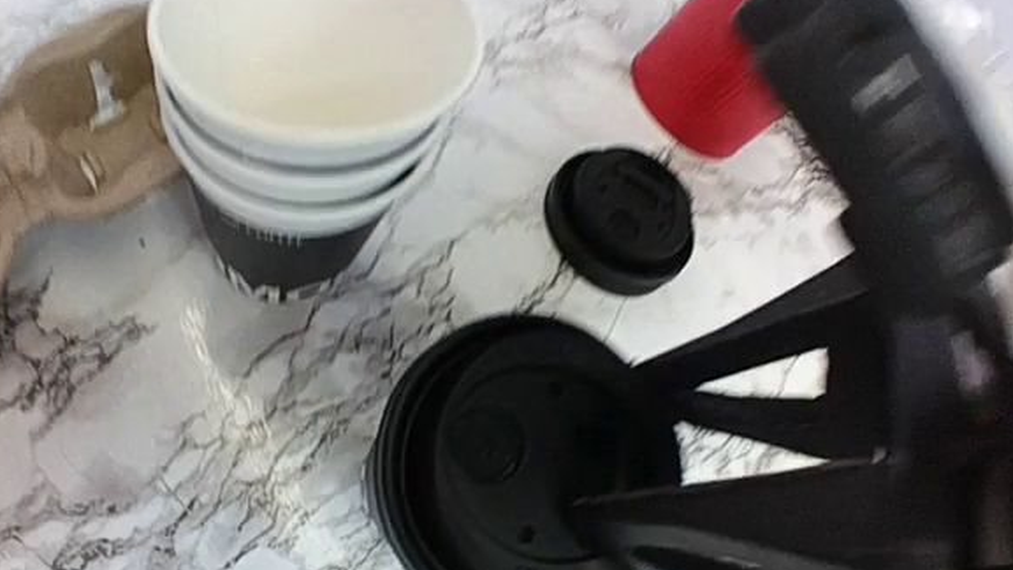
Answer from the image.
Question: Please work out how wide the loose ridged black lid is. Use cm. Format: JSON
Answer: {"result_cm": 8.7}

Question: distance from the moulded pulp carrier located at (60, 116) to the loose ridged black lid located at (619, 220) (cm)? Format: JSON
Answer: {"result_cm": 29.0}

